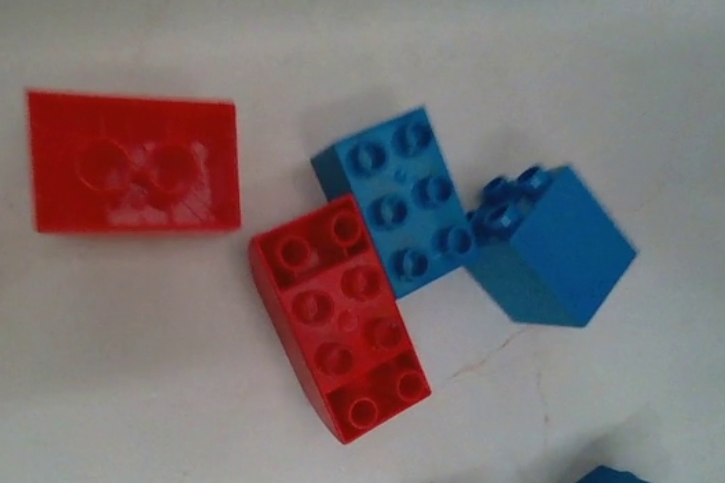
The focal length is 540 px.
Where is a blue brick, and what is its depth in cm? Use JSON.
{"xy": [402, 197], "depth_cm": 15.0}
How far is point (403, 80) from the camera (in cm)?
17.3
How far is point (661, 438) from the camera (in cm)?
21.8
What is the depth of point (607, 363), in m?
0.207
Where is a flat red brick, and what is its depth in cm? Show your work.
Location: (134, 163)
Edge pixels: (30, 161), (237, 161)
Size in pixels = 237 - 30 = 207 px
Real size ≈ 4.7 cm
Depth = focal length · real size / size in pixels = 540 · 4.7 / 207 = 12.3 cm
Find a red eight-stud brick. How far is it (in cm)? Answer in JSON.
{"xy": [339, 318], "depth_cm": 14.9}
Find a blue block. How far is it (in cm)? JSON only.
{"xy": [553, 249], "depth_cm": 15.6}
